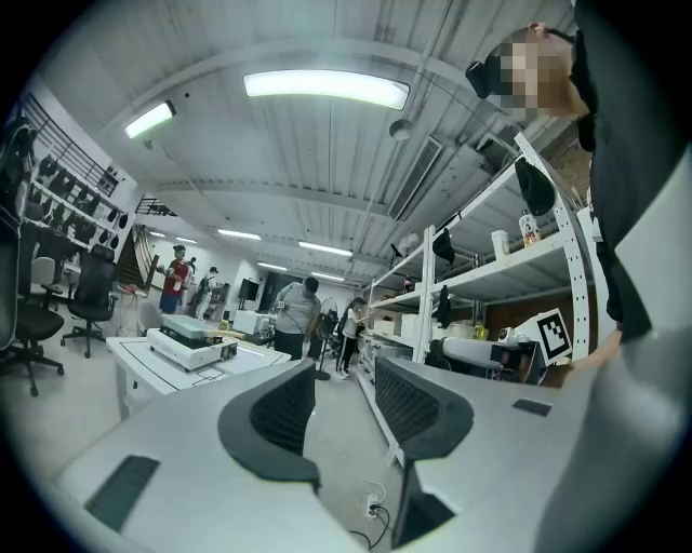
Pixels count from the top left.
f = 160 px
Operator: What distance is the spot at (466, 212) from the camera at?
A. 0.85 m
B. 1.81 m
Robot: A
Operator: What distance is the spot at (471, 314) from the camera at?
A. 1.31 m
B. 2.44 m
Robot: A
Operator: What distance is the spot at (333, 189) from the camera at?
A. 1.10 m
B. 0.52 m
C. 2.30 m
D. 4.82 m
Robot: C
Operator: What distance is the spot at (225, 257) from the camera at?
A. 3.17 m
B. 4.47 m
C. 6.32 m
Robot: B
